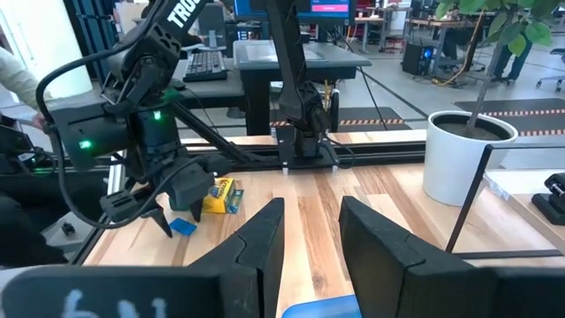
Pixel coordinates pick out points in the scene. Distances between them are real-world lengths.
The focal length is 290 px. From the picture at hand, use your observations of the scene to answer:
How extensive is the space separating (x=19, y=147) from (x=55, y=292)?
2.368 ft

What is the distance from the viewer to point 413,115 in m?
3.026

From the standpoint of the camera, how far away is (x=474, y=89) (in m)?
3.823

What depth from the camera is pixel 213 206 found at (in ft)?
1.615

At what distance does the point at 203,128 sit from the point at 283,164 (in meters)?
0.177

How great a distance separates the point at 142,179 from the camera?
15.57 inches

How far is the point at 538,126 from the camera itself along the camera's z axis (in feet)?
9.151

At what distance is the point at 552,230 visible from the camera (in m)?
0.250

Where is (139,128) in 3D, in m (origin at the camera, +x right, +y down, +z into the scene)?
(-0.189, -0.040, 0.364)

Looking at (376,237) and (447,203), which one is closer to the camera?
(376,237)

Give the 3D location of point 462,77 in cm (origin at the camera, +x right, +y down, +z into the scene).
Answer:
(264.4, -124.0, 425.7)

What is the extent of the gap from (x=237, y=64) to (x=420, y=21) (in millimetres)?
4740

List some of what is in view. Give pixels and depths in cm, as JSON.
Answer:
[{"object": "tiny blue eraser", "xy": [183, 227], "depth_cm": 46.4}, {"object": "yellow-green crayon box", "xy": [221, 196], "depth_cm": 49.2}]

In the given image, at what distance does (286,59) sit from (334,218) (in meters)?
0.288

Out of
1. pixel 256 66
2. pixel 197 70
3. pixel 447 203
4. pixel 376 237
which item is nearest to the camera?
pixel 376 237

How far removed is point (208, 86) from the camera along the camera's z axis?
0.964m

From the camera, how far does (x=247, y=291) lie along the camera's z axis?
0.153 feet

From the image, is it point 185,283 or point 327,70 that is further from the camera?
point 327,70
